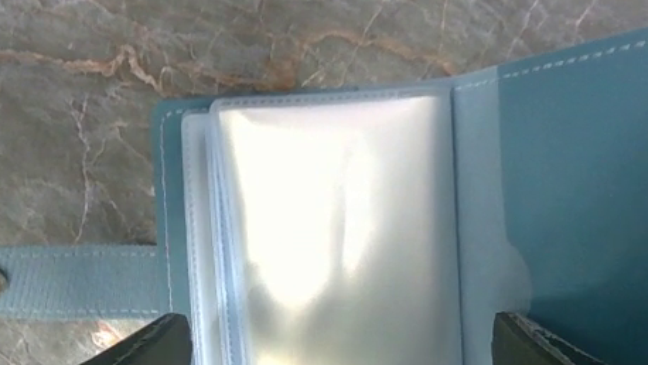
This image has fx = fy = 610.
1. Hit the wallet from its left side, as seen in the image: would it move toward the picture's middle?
no
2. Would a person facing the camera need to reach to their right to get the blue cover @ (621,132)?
no
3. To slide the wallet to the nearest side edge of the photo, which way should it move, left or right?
right
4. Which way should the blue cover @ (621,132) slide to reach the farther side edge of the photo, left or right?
left
